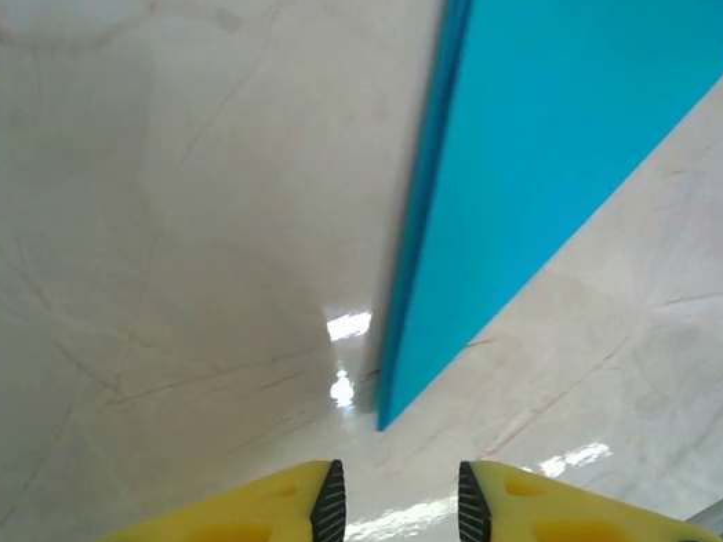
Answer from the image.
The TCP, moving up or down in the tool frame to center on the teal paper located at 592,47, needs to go 2.6 inches up.
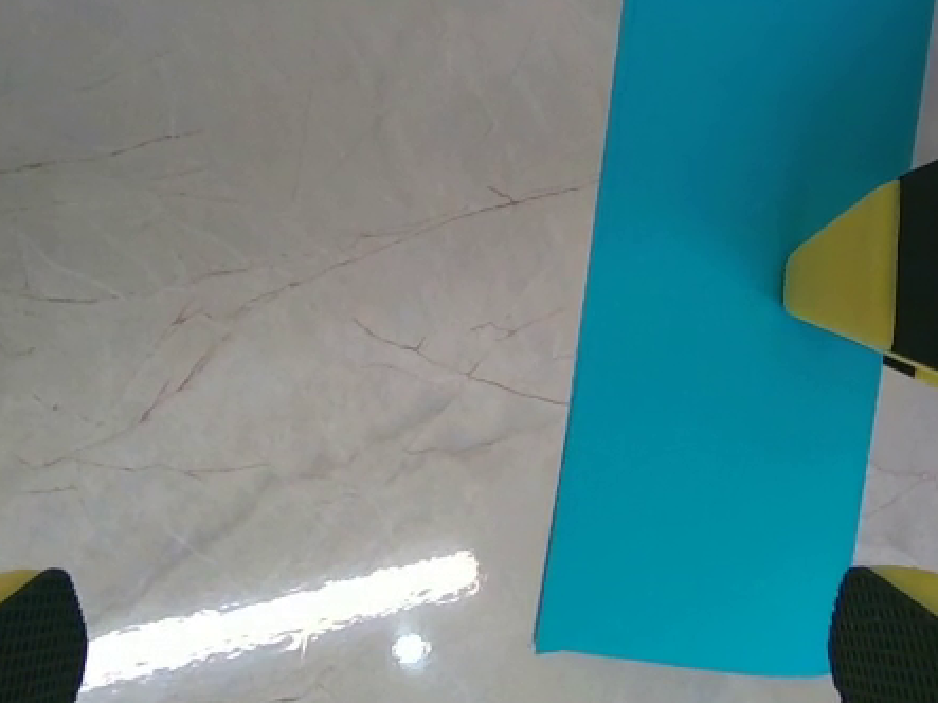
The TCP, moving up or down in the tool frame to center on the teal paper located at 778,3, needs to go 1.8 inches up.
